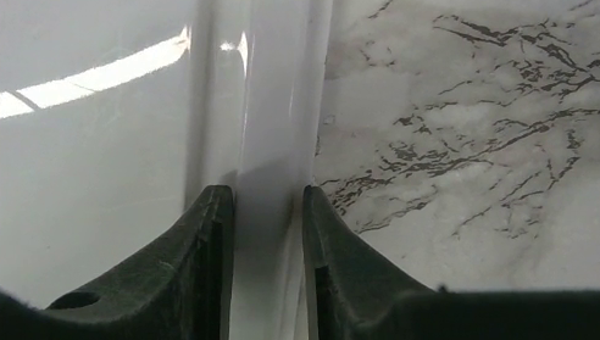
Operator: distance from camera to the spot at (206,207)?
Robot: 0.124 metres
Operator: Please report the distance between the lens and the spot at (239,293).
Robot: 0.170 metres
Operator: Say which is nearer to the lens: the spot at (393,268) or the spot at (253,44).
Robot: the spot at (393,268)
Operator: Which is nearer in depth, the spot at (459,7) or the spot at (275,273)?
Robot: the spot at (459,7)
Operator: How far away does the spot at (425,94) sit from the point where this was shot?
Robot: 0.151 metres
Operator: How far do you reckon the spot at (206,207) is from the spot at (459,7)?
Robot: 0.087 metres
